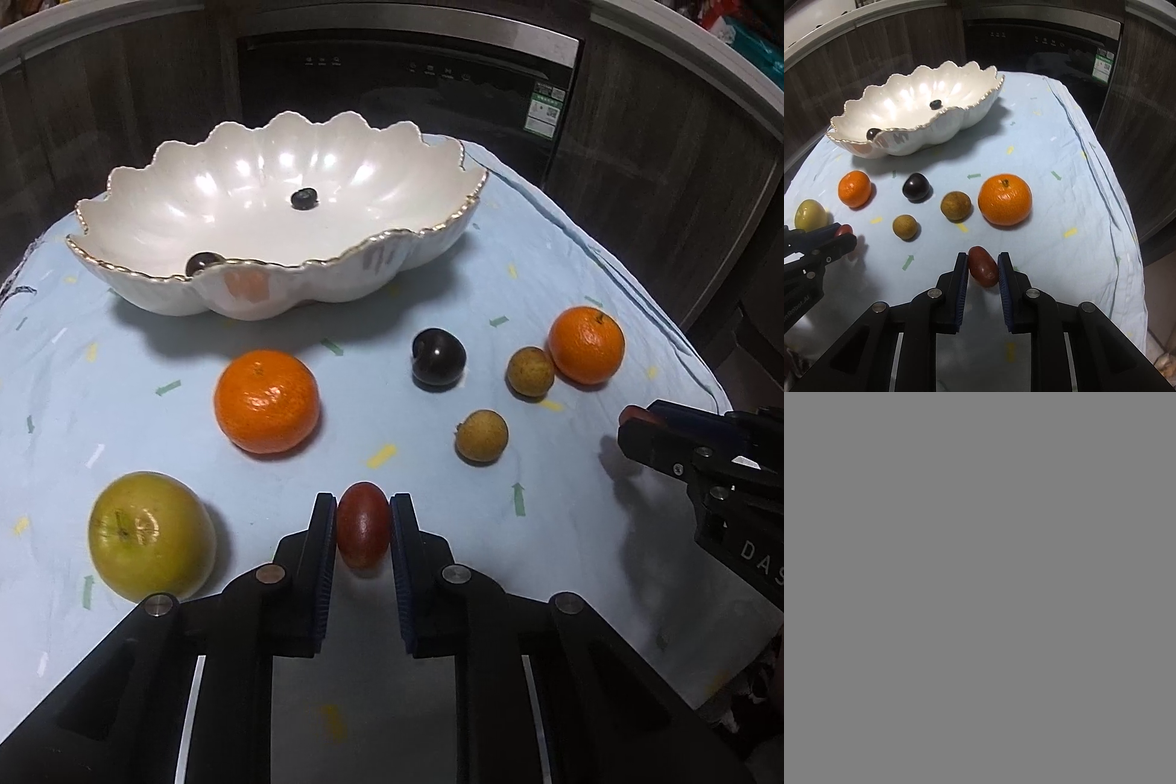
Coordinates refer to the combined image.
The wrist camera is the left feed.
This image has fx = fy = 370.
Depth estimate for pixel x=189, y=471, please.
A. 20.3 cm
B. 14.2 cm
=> B. 14.2 cm
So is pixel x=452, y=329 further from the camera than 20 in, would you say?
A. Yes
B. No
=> B. No
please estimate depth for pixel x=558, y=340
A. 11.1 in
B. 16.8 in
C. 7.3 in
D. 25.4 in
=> C. 7.3 in
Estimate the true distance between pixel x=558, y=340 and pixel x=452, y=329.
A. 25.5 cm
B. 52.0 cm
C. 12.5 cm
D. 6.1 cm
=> D. 6.1 cm
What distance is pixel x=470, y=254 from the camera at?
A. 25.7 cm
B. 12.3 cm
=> A. 25.7 cm
